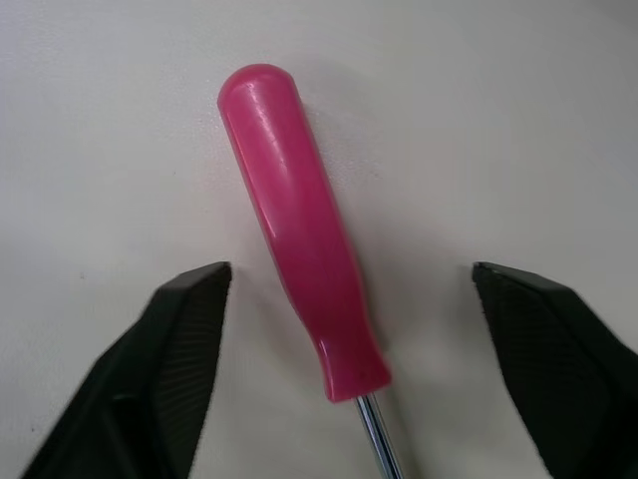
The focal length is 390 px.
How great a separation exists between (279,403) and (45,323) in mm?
67

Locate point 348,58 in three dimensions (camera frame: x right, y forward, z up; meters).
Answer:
(0.008, 0.103, 0.048)

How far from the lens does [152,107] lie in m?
0.10

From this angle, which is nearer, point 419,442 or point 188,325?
point 188,325

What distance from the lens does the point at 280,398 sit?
0.333 ft

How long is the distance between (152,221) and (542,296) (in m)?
0.09

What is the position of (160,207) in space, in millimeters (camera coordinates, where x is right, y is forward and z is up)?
(-42, 103, 8)

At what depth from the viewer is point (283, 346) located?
4.04 inches

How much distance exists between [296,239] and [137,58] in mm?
65

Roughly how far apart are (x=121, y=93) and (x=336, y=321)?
0.08 metres

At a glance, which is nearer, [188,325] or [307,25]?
[188,325]

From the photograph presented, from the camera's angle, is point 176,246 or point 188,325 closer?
point 188,325

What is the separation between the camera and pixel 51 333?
0.10 m

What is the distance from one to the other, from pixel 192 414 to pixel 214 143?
67 mm

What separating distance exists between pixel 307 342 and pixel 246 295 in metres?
0.02

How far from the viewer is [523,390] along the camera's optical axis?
0.08 meters

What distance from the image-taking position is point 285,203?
0.301 ft

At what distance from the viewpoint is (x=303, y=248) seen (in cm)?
9.3

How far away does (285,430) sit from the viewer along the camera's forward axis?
10.1cm

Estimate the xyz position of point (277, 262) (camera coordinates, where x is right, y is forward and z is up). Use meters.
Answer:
(-0.010, 0.095, -0.006)

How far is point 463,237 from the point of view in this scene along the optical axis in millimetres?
105
